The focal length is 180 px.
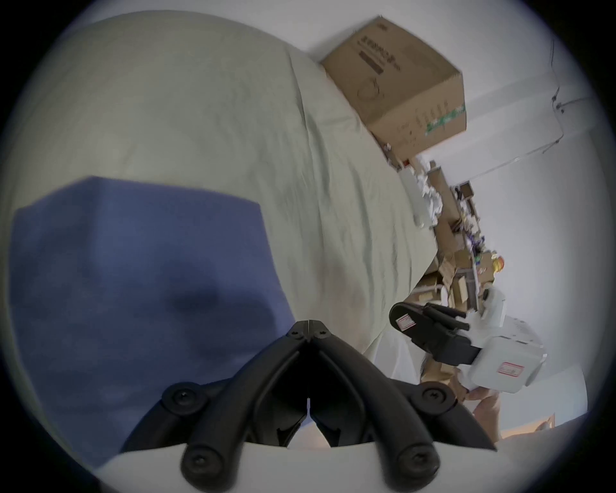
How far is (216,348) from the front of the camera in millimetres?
112

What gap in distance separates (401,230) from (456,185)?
2.684m

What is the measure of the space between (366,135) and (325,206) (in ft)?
1.625

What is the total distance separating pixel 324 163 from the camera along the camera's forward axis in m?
0.276

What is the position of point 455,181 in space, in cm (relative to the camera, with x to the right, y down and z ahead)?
(220.4, -99.1, 204.9)

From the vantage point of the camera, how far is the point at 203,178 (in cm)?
14.0

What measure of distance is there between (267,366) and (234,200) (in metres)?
0.138

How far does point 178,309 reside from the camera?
10.2 centimetres

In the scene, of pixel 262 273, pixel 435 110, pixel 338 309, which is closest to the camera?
pixel 262 273

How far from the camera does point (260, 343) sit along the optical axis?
0.140 meters

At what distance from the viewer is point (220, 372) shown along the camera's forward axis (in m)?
0.107

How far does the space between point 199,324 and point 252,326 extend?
4.5 cm

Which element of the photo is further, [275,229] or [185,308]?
[275,229]

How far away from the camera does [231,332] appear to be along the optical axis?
0.125 meters

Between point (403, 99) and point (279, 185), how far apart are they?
68.5 cm

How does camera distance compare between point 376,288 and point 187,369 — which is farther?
point 376,288

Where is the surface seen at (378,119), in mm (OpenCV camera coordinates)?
(277, -506, 571)

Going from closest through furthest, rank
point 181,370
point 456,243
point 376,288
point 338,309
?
point 181,370 → point 338,309 → point 376,288 → point 456,243

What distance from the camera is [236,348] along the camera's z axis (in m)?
0.124

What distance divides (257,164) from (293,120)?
0.479 feet

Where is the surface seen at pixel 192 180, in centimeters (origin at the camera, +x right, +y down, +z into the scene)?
(-10.1, -5.8, 13.2)

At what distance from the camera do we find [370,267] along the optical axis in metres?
0.284

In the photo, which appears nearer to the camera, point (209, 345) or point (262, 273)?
point (209, 345)
